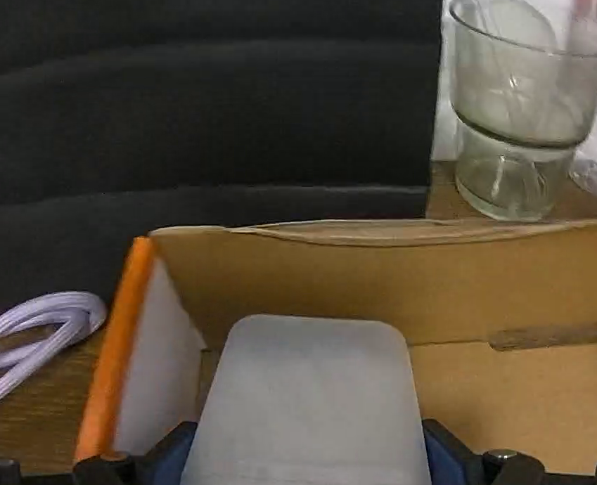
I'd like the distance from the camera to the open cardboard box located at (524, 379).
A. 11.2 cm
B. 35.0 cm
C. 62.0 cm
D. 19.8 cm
D
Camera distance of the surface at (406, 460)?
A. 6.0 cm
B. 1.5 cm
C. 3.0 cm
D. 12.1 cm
D
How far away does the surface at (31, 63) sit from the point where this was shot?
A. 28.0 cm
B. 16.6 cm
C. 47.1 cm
B
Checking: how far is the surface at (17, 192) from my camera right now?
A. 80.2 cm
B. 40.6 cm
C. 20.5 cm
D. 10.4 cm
C
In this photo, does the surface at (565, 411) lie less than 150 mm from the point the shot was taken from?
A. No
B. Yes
A
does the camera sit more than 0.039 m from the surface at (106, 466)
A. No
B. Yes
B
